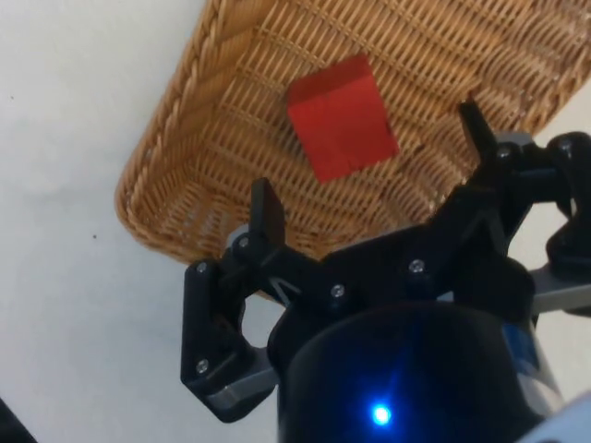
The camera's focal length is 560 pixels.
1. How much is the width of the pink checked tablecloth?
I can't see the pink checked tablecloth here.
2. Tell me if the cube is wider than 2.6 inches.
No.
